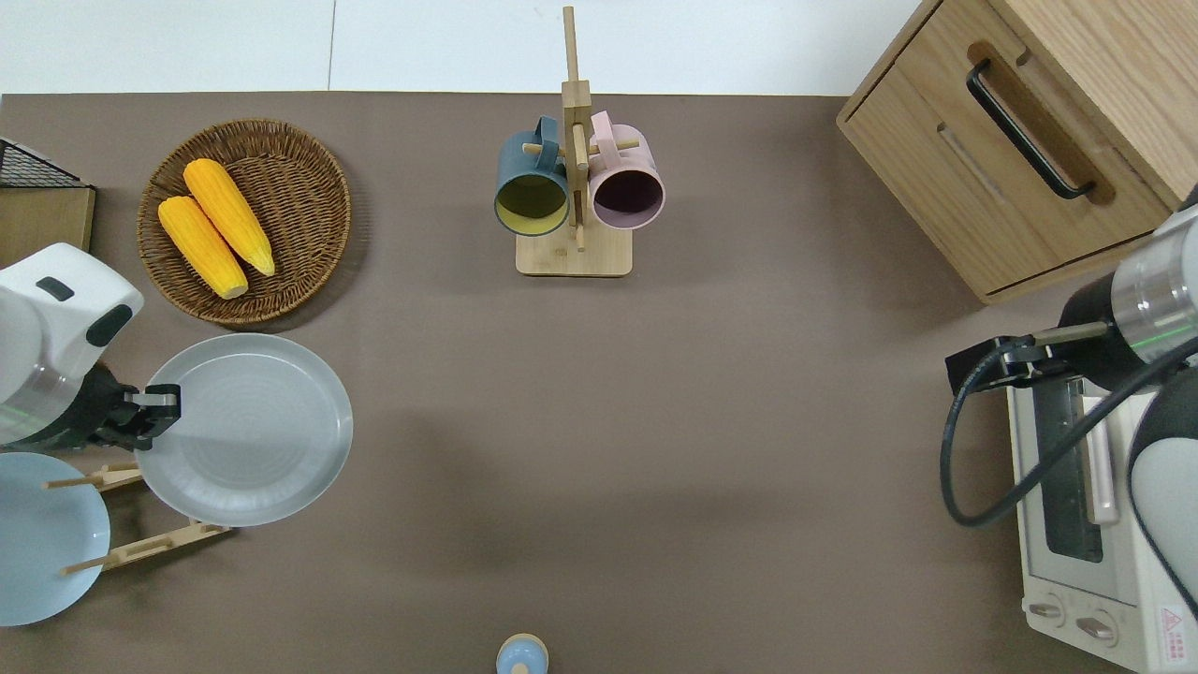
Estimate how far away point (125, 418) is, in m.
0.49
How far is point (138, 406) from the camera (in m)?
0.48
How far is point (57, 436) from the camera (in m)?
0.43
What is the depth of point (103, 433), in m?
0.48
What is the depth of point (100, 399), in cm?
44.5
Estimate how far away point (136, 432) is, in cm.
53.0
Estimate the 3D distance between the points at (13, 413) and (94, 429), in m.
0.08
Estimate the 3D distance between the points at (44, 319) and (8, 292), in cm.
2.3
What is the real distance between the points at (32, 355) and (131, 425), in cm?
18.7
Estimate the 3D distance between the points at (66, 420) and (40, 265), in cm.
10.1
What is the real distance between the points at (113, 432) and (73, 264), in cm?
14.2
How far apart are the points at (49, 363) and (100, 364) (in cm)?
8.4
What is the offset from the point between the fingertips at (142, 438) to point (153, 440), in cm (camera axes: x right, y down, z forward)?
1.6, 0.0, -1.1
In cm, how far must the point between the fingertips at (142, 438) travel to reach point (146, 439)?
2.3
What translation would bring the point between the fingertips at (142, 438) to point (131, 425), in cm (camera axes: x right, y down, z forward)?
2.2, -1.8, -4.4
